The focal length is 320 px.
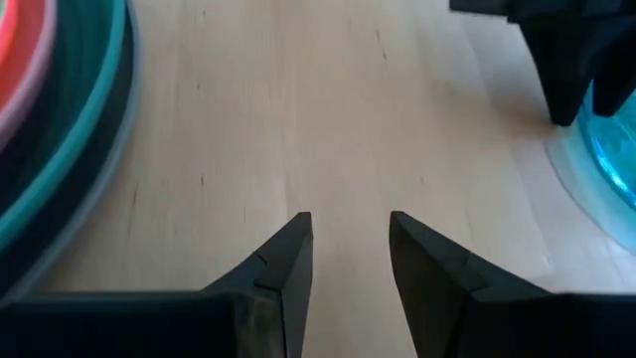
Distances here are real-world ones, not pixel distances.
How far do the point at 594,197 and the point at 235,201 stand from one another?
0.727 feet

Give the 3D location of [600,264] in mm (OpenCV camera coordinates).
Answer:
(160, 48, 181)

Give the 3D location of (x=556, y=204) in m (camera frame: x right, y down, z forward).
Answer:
(0.141, 0.014, 0.190)

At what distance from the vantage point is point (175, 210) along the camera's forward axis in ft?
0.409

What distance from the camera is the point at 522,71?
0.777 ft

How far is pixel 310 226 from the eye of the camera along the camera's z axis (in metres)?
0.095

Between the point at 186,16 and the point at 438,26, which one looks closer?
the point at 186,16

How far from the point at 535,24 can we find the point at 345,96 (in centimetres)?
10.3

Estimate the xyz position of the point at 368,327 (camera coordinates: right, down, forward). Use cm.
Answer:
(2.0, 5.9, 12.8)

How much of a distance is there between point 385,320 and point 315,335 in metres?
0.030

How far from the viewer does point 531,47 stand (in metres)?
0.207

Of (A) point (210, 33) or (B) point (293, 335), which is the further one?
(A) point (210, 33)

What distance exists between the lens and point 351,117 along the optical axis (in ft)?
0.556

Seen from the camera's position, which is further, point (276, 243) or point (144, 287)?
point (144, 287)

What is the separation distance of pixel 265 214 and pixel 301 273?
0.191 feet

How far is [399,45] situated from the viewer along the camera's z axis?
8.12 inches

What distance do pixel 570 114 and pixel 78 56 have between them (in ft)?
0.923

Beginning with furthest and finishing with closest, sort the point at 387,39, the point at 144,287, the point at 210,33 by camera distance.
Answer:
1. the point at 387,39
2. the point at 210,33
3. the point at 144,287

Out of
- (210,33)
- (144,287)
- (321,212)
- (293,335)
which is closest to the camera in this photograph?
(293,335)

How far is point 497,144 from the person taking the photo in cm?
19.5

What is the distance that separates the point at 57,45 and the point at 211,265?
0.109 metres

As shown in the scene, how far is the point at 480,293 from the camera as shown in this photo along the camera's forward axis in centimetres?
5.9

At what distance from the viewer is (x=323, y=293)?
5.04 inches
